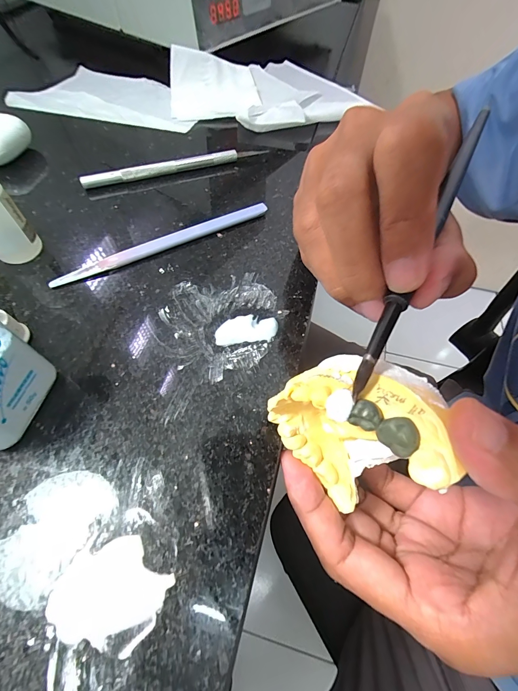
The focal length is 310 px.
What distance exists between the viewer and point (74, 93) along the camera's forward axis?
1.123 feet

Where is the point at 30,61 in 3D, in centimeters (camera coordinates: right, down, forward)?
(-37.2, -46.2, 50.1)

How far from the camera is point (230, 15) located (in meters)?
0.360

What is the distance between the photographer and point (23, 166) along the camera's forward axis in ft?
0.775

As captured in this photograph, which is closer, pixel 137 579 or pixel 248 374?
pixel 137 579

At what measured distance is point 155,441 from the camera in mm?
132

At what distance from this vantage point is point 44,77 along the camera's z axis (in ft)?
1.736

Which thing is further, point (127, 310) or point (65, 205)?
point (65, 205)

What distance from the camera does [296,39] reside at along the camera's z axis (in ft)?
1.531

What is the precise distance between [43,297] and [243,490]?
0.149 m

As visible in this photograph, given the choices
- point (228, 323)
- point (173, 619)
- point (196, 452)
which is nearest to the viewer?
point (173, 619)

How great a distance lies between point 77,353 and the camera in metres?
0.152

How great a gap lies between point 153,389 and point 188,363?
0.020 metres

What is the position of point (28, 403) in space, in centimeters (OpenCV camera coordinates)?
(-9.6, 2.4, 12.9)

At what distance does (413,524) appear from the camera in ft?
0.458

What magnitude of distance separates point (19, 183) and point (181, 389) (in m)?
0.218

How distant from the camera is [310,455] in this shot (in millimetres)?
128

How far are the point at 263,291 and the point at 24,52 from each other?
0.661 metres

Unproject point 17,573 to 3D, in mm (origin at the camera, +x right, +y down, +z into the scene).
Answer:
(-84, 79, 107)

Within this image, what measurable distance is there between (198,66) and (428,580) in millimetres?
477

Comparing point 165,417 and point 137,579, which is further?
point 165,417

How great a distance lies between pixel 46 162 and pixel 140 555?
284mm

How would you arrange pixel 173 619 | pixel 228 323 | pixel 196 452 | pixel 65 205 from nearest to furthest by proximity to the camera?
pixel 173 619 < pixel 196 452 < pixel 228 323 < pixel 65 205
